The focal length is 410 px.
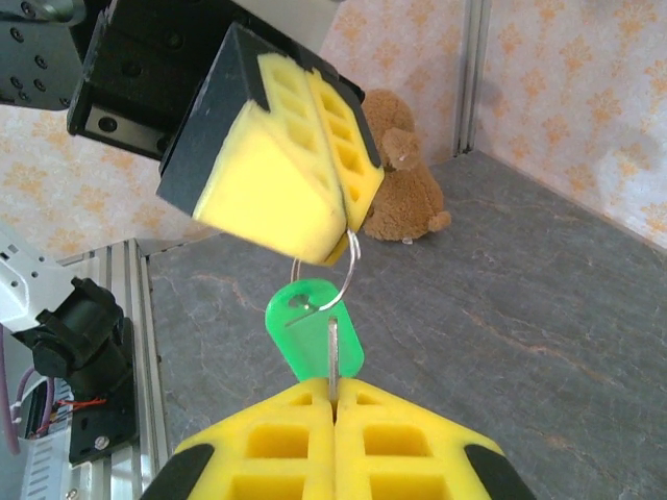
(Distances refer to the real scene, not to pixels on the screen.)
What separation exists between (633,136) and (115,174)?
0.819m

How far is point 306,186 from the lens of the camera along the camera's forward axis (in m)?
0.098

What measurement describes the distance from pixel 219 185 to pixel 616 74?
70.1 centimetres

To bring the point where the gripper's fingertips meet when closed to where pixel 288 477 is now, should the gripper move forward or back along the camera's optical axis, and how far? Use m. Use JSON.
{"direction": "back", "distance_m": 0.034}

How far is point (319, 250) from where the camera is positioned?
10.2cm

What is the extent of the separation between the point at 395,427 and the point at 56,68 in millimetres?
226

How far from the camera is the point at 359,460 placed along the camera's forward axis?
0.200 ft

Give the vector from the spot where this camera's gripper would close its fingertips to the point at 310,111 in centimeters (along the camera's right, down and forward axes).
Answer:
(-0.8, -7.4, 2.3)

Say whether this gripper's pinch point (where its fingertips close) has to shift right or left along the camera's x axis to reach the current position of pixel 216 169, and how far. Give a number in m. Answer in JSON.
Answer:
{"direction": "left", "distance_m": 0.031}

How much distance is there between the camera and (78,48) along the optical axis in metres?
0.189

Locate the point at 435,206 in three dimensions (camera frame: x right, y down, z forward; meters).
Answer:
(0.152, -0.062, 0.636)

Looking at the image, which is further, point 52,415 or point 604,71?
point 604,71

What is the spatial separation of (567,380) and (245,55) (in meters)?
0.486

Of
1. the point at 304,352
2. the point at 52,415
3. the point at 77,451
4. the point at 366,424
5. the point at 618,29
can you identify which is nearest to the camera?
the point at 366,424

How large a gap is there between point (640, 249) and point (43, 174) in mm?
926

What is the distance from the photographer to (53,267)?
1.342 feet

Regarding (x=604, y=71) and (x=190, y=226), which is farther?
(x=190, y=226)

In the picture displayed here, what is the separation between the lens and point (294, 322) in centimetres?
11.4

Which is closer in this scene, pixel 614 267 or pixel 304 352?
pixel 304 352

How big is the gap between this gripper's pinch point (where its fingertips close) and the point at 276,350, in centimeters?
44.8

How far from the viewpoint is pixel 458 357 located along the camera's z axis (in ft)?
1.602

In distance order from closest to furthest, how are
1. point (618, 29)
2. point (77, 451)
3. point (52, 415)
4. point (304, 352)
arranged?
1. point (304, 352)
2. point (77, 451)
3. point (52, 415)
4. point (618, 29)

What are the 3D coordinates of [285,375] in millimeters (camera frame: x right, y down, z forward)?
(-64, 156, 492)

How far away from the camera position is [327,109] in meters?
0.134

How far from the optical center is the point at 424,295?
57.2 cm

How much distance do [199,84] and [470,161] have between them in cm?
79.7

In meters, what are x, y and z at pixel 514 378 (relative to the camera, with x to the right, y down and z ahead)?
(0.200, 0.150, 0.459)
